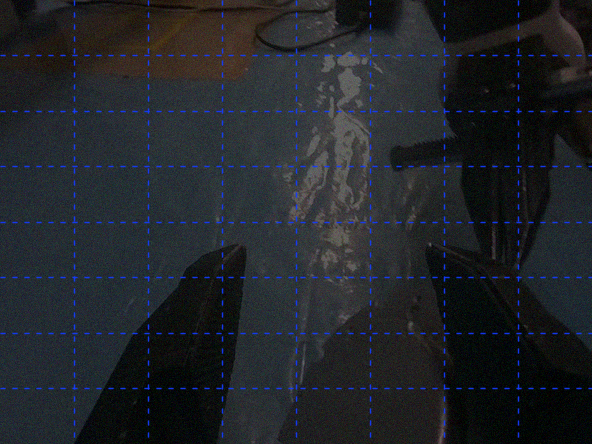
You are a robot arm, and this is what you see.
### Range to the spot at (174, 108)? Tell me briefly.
I'd say 39cm.

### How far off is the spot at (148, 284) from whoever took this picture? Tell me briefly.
About 22cm from the camera.

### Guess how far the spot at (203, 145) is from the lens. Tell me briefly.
Roughly 33cm.

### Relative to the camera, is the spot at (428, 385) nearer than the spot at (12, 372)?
Yes.

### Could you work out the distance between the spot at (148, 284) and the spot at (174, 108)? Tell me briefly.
My estimate is 24cm.

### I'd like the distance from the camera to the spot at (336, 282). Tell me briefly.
The depth is 22cm.

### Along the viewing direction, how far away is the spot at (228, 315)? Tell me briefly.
Its depth is about 8cm.

